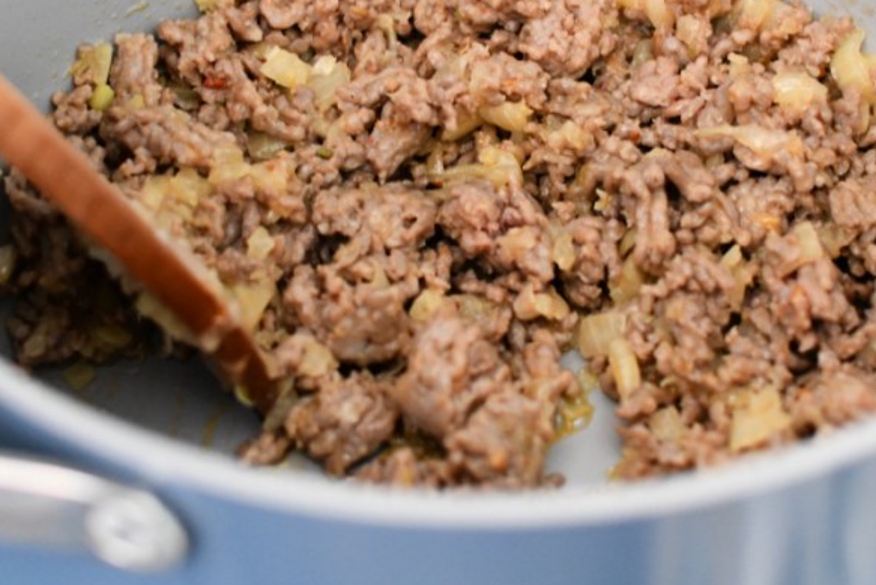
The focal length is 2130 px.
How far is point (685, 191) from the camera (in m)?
0.53
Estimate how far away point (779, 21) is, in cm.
56.8
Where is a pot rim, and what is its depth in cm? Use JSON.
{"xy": [576, 498], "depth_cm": 34.4}
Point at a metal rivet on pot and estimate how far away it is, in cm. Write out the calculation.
Location: (135, 533)
Edges: (86, 516), (187, 549)
Apparent size = √((187 - 86)² + (549 - 516)²) = 106 px
Actual size ≈ 1.8 cm
Distance from the camera = focal length · actual size / apparent size = 2130 · 1.8 / 106 = 36.2 cm
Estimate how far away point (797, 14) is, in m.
0.57
